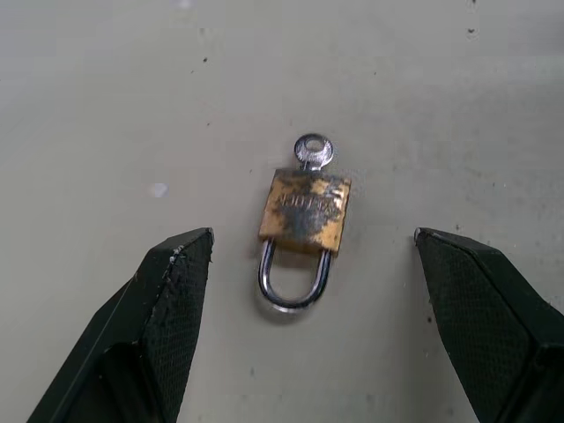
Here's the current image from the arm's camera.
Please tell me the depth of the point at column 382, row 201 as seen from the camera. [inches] I'd say 4.3 in.
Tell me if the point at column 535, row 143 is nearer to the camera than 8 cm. No.
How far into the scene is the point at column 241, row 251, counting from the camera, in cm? Close to 10.6 cm.
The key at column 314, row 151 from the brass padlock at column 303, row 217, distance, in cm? Somewhere around 2.6 cm.
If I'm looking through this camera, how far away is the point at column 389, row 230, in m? I'd say 0.106 m.
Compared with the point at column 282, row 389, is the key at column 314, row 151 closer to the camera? No.
